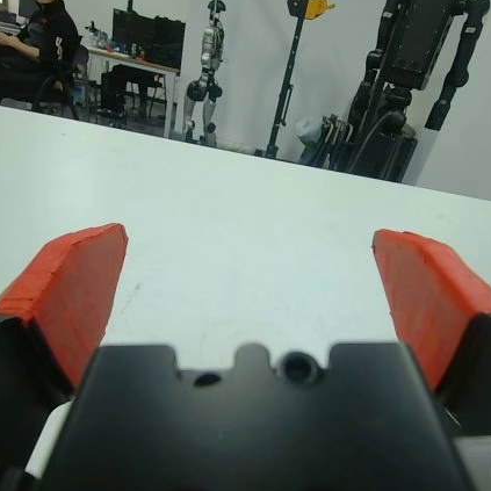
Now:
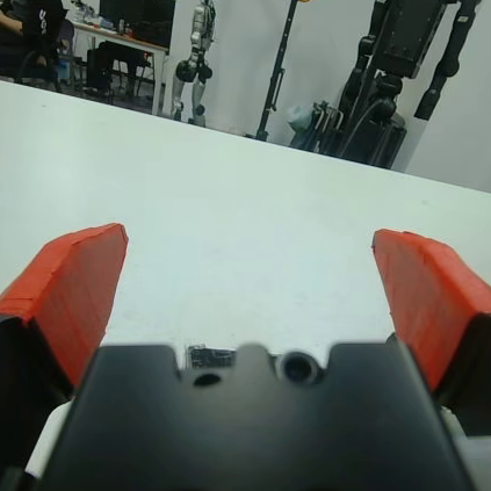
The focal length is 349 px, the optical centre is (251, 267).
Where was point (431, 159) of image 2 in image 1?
[443, 169]
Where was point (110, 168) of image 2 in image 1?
[121, 190]
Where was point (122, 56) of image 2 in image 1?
[134, 78]
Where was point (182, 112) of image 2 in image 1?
[194, 130]
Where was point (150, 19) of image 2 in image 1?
[161, 42]
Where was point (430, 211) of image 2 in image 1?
[442, 224]
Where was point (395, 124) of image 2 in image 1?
[405, 135]
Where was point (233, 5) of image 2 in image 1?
[242, 25]
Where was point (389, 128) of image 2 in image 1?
[399, 139]
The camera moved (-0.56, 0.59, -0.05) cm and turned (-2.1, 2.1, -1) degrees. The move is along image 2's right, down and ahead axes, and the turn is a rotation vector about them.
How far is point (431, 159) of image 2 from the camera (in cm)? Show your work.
In image 1: (443, 169)
Lens distortion: small
Without the rotation = (443, 169) rotated by (2.1, -2.1, 1) degrees = (430, 160)
Shift in x = 430 - 431 = -1 px, too small to triangulate
Estimated depth: about 236.6 cm
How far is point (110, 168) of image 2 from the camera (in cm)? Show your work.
In image 1: (121, 190)
Lens distortion: small
Without the rotation = (121, 190) rotated by (2.1, -2.1, 1) degrees = (106, 173)
Shift in y = 173 - 168 = 5 px, too small to triangulate
Estimated depth: about 44.7 cm
